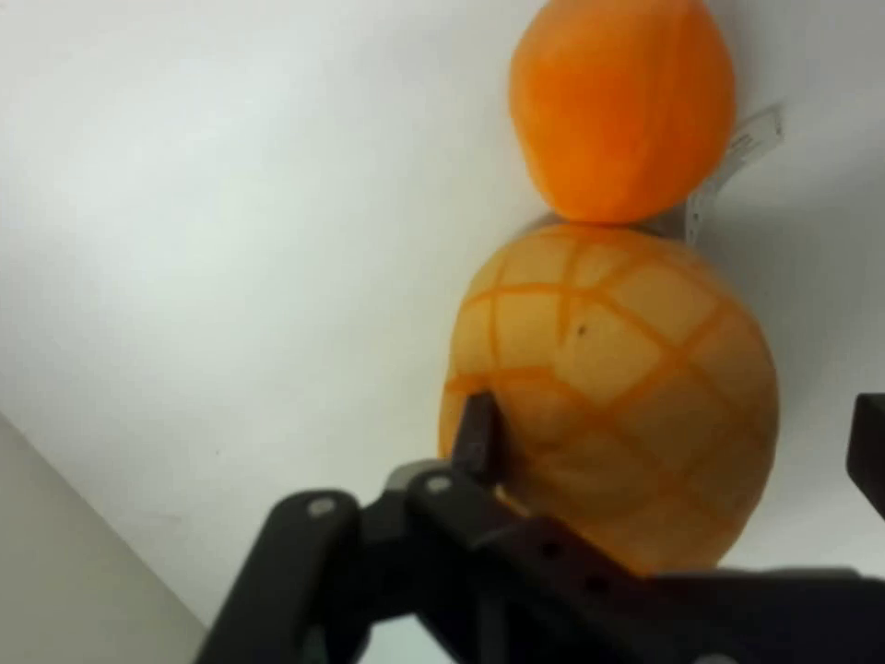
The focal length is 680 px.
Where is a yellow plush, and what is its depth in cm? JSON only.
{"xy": [607, 339], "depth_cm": 14.7}
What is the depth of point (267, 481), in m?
0.21
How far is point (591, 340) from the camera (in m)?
0.15
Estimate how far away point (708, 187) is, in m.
0.19
